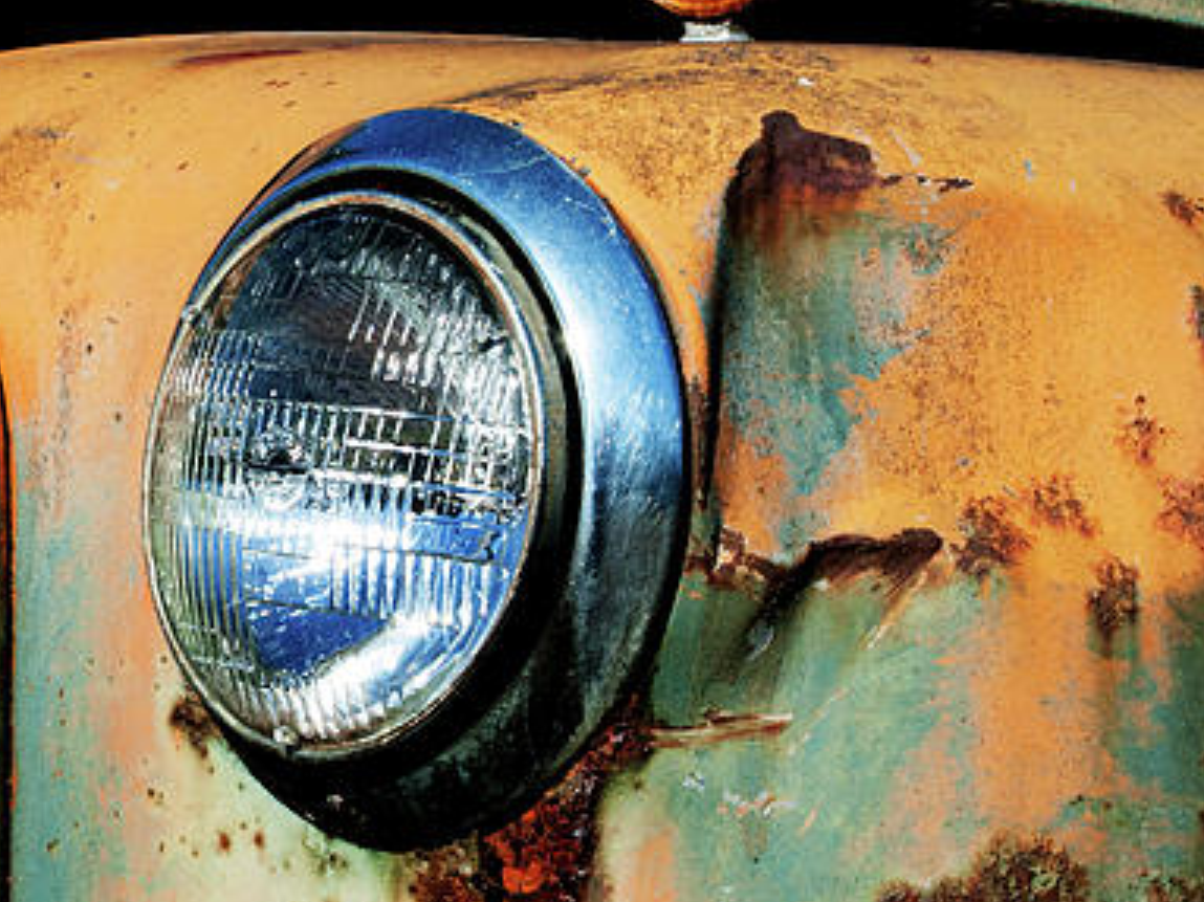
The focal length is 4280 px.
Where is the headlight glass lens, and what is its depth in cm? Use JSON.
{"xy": [350, 469], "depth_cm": 129.3}
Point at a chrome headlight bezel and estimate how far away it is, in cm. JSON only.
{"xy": [576, 485], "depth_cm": 125.4}
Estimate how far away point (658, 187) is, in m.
1.298
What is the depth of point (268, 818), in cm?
133.3
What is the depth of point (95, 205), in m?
1.441
